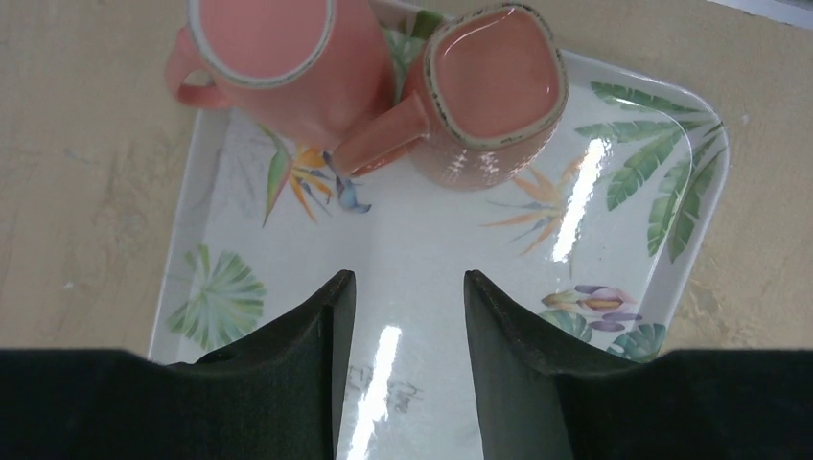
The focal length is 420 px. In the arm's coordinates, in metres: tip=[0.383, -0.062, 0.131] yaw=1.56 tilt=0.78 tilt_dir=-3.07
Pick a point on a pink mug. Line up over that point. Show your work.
Pink mug: pixel (291, 55)
Spot straight below the gripper: (425, 240)
Offset right in the picture ≈ -0.044 m
Offset up in the picture ≈ 0.082 m
Picture right, in the arm's axes = (cos(yaw), sin(yaw)) = (cos(1.56), sin(1.56)) = (0.011, 1.000)
Picture up, in the arm's axes = (-sin(yaw), cos(yaw)) = (-1.000, 0.011)
Move = offset right * picture right + offset up * picture up = -0.044 * (0.011, 1.000) + 0.082 * (-1.000, 0.011) = (-0.082, -0.043) m
Goal = tip + move = (0.383, -0.062) + (-0.082, -0.043) = (0.301, -0.105) m
Distance to move = sqrt((-0.082)^2 + (-0.043)^2) = 0.093 m
Lined up before the move (within 0.02 m)? 0.093 >= 0.02, so no
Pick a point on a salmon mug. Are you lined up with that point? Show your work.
Salmon mug: pixel (473, 120)
Spot straight below the gripper: (425, 240)
Offset right in the picture ≈ 0.022 m
Offset up in the picture ≈ 0.057 m
Picture right, in the arm's axes = (cos(yaw), sin(yaw)) = (cos(1.56), sin(1.56)) = (0.011, 1.000)
Picture up, in the arm's axes = (-sin(yaw), cos(yaw)) = (-1.000, 0.011)
Move = offset right * picture right + offset up * picture up = 0.022 * (0.011, 1.000) + 0.057 * (-1.000, 0.011) = (-0.057, 0.023) m
Goal = tip + move = (0.383, -0.062) + (-0.057, 0.023) = (0.326, -0.039) m
Distance to move = sqrt((-0.057)^2 + 0.023^2) = 0.061 m
Lined up (within 0.02 m)? 0.061 >= 0.02, so no
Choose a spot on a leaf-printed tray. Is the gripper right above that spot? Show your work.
Leaf-printed tray: pixel (580, 235)
Spot straight below the gripper: (425, 240)
Offset right in the picture ≈ 0.096 m
Offset up in the picture ≈ 0.004 m
Picture right, in the arm's axes = (cos(yaw), sin(yaw)) = (cos(1.56), sin(1.56)) = (0.011, 1.000)
Picture up, in the arm's axes = (-sin(yaw), cos(yaw)) = (-1.000, 0.011)
Move = offset right * picture right + offset up * picture up = 0.096 * (0.011, 1.000) + 0.004 * (-1.000, 0.011) = (-0.003, 0.096) m
Goal = tip + move = (0.383, -0.062) + (-0.003, 0.096) = (0.380, 0.034) m
Distance to move = sqrt((-0.003)^2 + 0.096^2) = 0.096 m
Lined up (within 0.02 m)? 0.096 >= 0.02, so no
